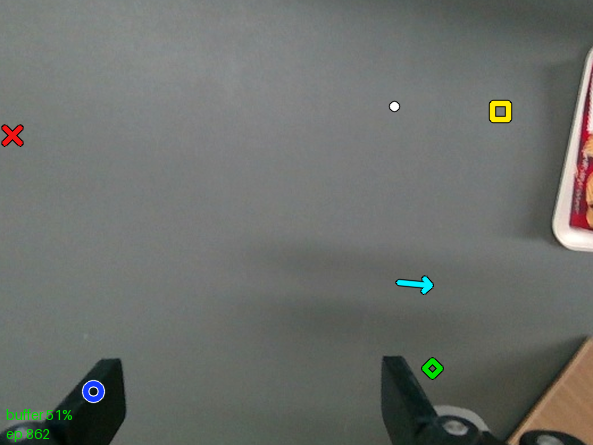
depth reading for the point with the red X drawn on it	0.544 m
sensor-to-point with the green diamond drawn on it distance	0.623 m
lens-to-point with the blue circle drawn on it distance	0.124 m
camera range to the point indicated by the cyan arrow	0.599 m
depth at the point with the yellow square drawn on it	0.558 m
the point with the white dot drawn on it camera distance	0.552 m
